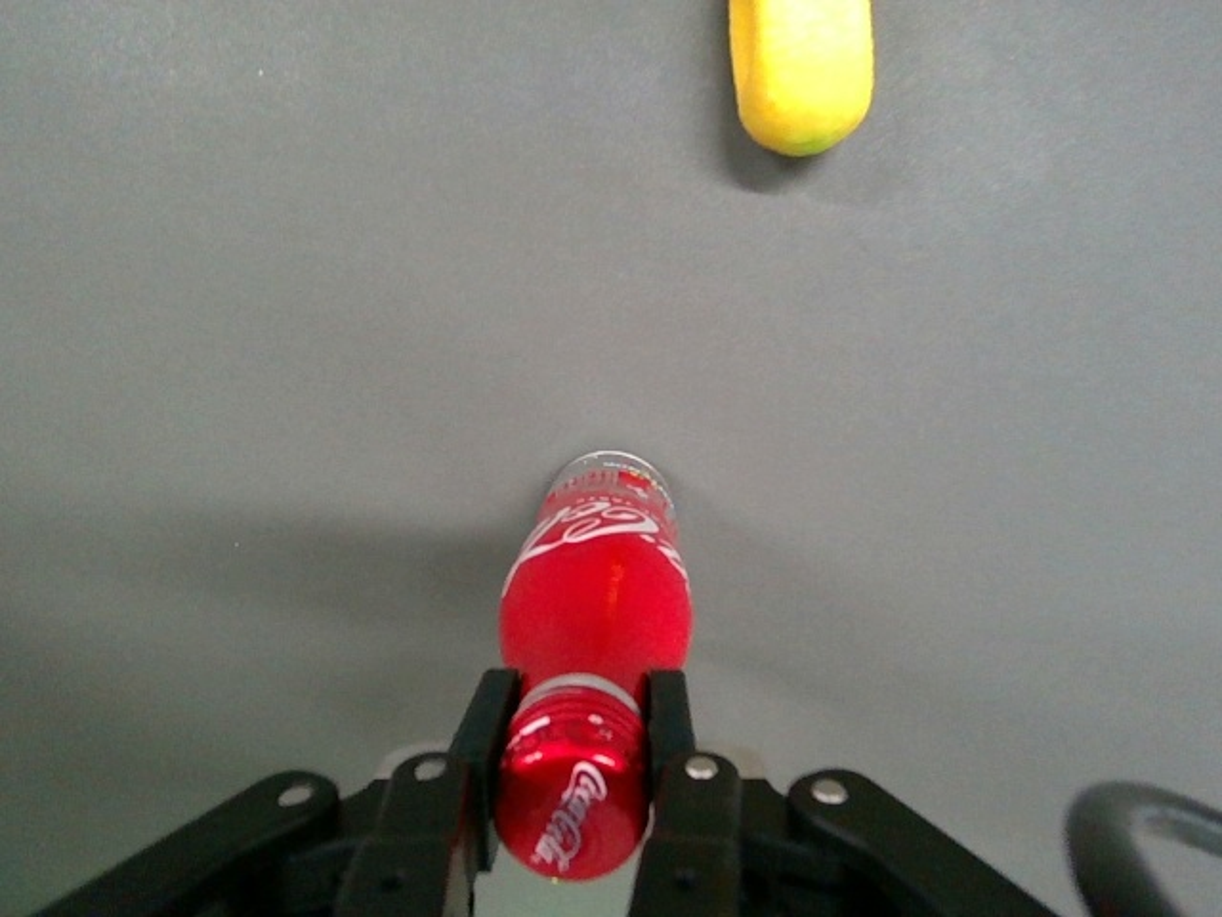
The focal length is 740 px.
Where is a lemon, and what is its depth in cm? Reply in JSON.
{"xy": [799, 52], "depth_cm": 22.8}
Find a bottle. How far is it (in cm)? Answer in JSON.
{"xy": [596, 600], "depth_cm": 16.3}
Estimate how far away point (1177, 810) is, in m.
0.329
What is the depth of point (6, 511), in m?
0.303
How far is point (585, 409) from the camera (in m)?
0.293
